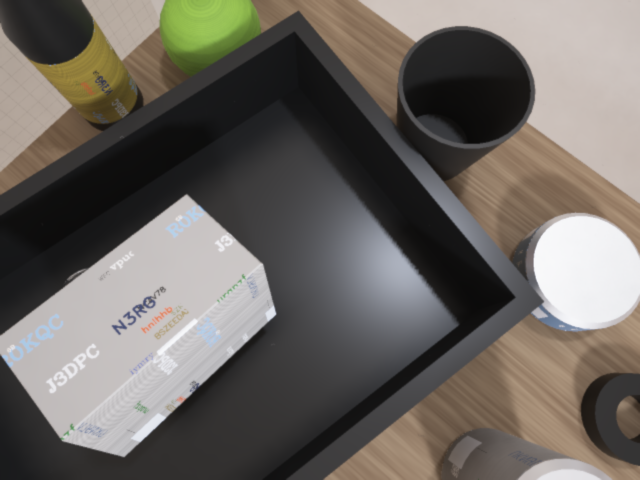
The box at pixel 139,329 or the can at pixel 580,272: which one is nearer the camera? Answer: box
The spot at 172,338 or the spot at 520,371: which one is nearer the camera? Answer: spot at 172,338
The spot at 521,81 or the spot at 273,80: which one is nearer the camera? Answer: spot at 521,81
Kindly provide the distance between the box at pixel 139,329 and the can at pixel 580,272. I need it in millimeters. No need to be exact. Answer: 294
